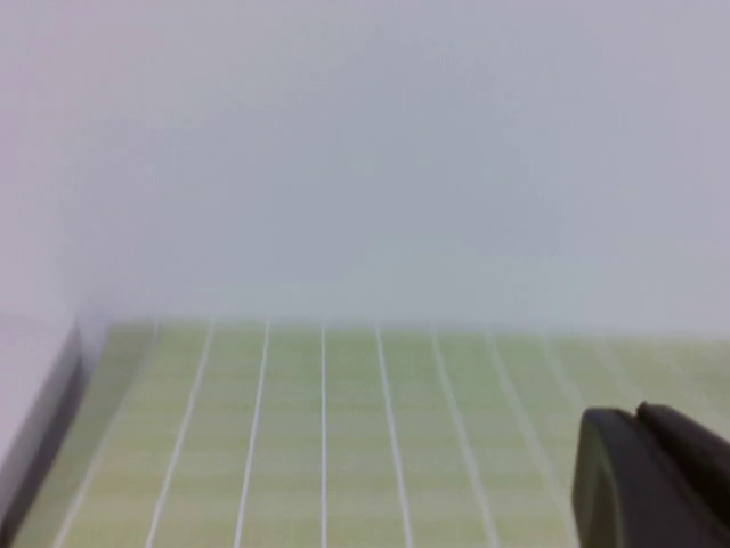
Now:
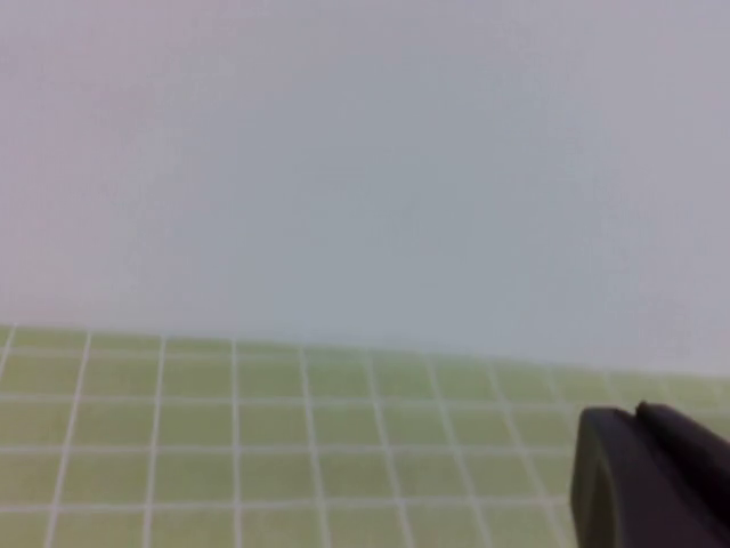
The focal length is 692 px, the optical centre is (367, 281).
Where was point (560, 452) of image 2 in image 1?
[682, 363]
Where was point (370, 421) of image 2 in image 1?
[505, 346]
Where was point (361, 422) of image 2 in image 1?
[497, 346]
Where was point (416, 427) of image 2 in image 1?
[546, 349]
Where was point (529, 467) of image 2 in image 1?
[654, 372]
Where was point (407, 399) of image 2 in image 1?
[536, 334]
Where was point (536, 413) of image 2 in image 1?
[657, 342]
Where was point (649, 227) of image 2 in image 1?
out of view
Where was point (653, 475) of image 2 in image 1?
on the gripper
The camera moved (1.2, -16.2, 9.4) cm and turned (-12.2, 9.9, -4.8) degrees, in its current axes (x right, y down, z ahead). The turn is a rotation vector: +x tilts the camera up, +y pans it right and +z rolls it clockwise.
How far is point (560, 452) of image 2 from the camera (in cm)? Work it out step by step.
Match in image 1: (682, 363)
Lens distortion: small
Without the rotation = (682, 363) rotated by (12.2, -9.9, 4.8) degrees = (544, 234)
Shift in y = 234 - 452 = -218 px
Pixels from centre = 234 - 281 = -47 px
Depth = (focal length * move down - pixels from centre * move ahead) / shift = (692 * (-16.2) - (-47) * 9.4) / (-218) = (-11210.4 - (-441.8)) / (-218) = -10768.6 / (-218) = 49.4 cm
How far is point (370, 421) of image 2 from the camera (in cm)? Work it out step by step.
Match in image 1: (505, 346)
Lens distortion: small
Without the rotation = (505, 346) rotated by (12.2, -9.9, 4.8) degrees = (384, 204)
Shift in y = 204 - 421 = -217 px
Pixels from centre = 204 - 281 = -77 px
Depth = (focal length * move down - pixels from centre * move ahead) / shift = (692 * (-16.2) - (-77) * 9.4) / (-217) = (-11210.4 - (-723.8)) / (-217) = -10486.6 / (-217) = 48.3 cm
